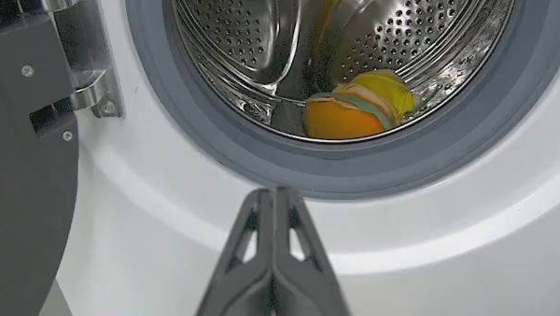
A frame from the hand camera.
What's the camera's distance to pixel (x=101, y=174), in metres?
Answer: About 0.414 m
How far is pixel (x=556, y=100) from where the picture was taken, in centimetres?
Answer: About 37.4 cm
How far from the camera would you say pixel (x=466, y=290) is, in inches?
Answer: About 18.5 in
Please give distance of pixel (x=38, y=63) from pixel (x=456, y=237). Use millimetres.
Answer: About 392 mm
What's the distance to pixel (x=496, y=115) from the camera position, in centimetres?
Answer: About 38.3 cm
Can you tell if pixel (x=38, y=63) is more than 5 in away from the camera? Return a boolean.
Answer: True
